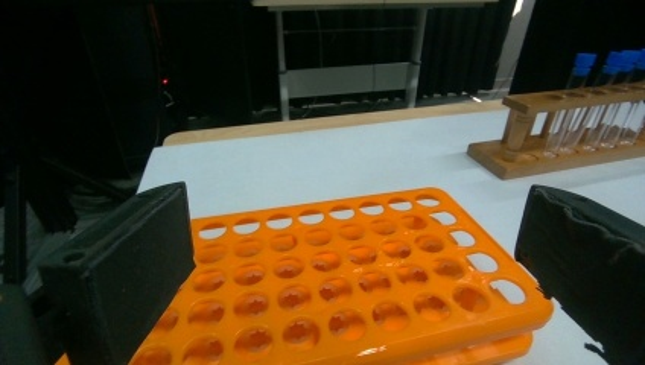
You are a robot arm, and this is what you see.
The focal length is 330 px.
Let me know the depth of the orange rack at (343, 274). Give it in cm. 18.9 centimeters
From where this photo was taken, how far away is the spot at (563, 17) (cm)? 124.4 centimeters
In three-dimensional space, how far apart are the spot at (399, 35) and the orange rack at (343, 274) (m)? 2.296 meters
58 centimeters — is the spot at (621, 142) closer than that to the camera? yes
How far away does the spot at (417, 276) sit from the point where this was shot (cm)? 19.2 centimeters
